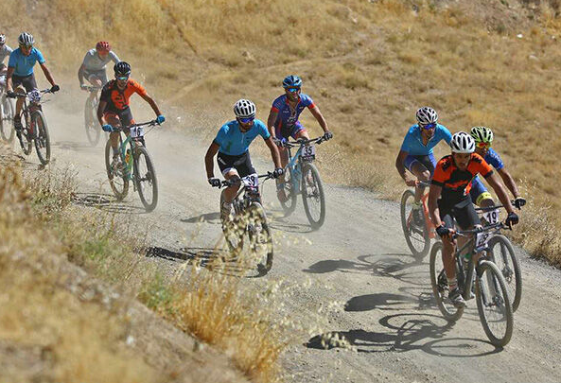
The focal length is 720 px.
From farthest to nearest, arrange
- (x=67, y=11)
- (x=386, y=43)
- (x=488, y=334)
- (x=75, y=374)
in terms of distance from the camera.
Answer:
(x=386, y=43)
(x=67, y=11)
(x=488, y=334)
(x=75, y=374)

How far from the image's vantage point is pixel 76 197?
1193 cm

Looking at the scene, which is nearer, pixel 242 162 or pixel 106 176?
pixel 242 162

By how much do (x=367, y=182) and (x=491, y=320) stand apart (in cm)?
826

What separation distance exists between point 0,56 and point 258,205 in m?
9.14

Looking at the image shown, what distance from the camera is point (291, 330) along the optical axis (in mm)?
7783

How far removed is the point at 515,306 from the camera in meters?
8.12

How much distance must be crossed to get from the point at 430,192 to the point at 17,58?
9.48 metres

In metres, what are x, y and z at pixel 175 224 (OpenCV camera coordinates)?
(-1.67, 0.53, 11.45)

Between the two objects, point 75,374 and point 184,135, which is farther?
point 184,135

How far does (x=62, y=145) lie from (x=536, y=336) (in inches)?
472

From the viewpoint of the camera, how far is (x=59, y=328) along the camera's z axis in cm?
408

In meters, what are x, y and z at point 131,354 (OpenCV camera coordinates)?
(-0.91, 0.99, 4.38)

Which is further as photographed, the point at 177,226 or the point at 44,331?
the point at 177,226

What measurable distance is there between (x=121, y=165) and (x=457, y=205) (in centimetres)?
603

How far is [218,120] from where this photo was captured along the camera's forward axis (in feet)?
74.8

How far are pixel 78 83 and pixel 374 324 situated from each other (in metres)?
20.9

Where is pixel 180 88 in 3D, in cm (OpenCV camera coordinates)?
(-421, -432, 3011)

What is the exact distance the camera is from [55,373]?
3824mm

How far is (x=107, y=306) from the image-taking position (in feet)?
15.5

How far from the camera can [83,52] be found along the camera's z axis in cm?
2999

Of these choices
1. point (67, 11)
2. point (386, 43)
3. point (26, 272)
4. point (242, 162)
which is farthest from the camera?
point (386, 43)

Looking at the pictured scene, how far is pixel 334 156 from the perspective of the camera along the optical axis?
65.6 ft
